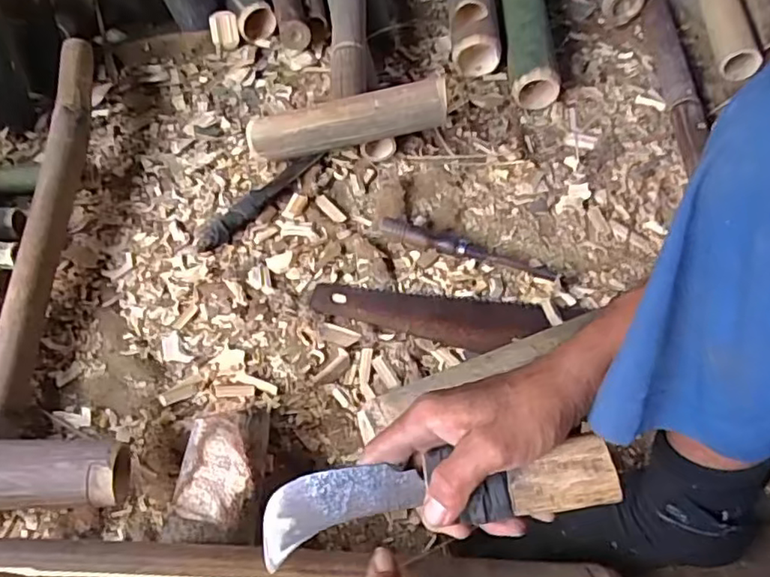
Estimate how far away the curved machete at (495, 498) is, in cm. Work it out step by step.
Edges: (262, 528), (611, 458)
Physical span ≈ 23.6 cm
Span in pixels = √((611 − 262)² + (528 − 458)²) = 356 px
Focal length ≈ 600 px
Depth = focal length × physical span / span in pixels = 600 × 23.6 / 356 = 39.8 cm
